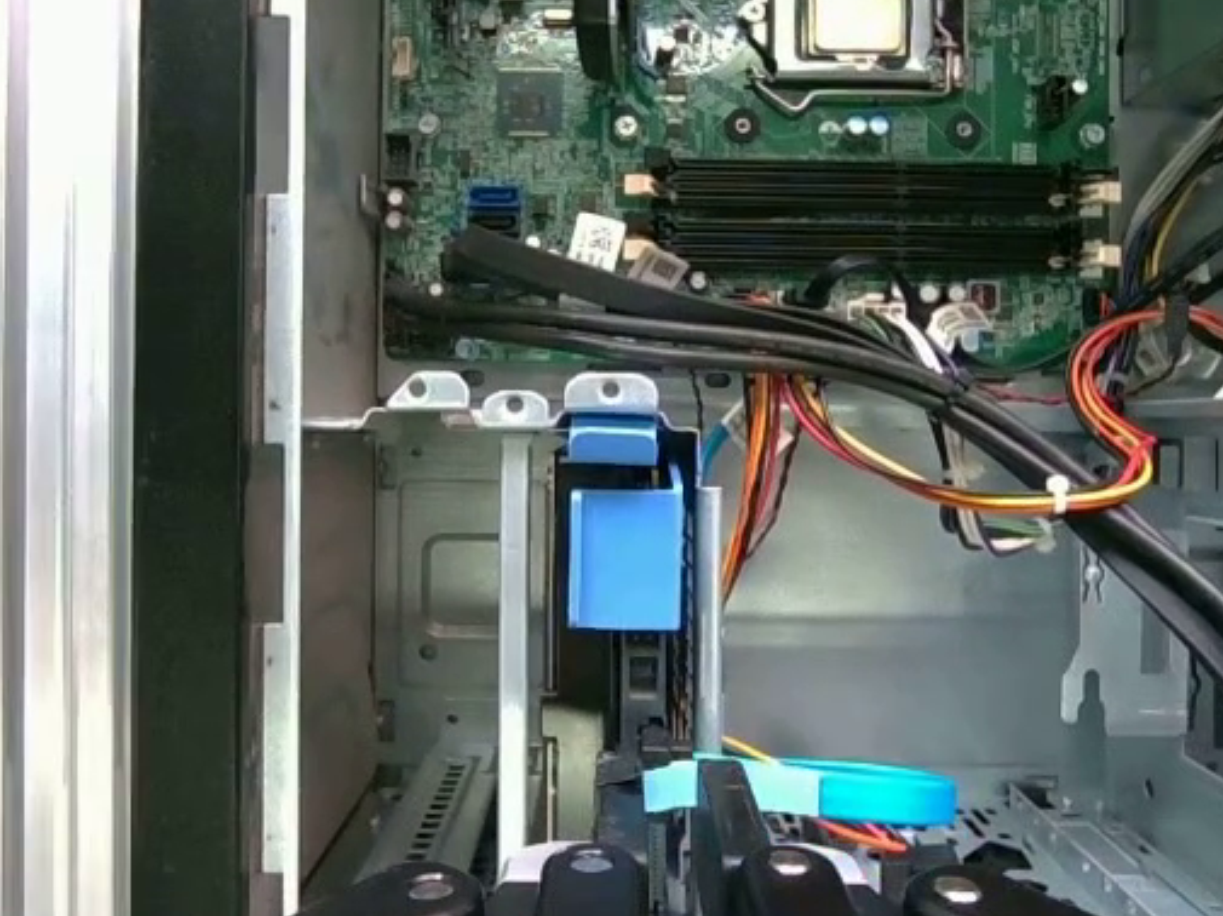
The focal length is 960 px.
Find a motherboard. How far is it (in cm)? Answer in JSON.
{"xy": [703, 56], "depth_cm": 32.4}
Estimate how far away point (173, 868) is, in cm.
16.3
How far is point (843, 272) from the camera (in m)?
0.292
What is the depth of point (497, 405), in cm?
18.0
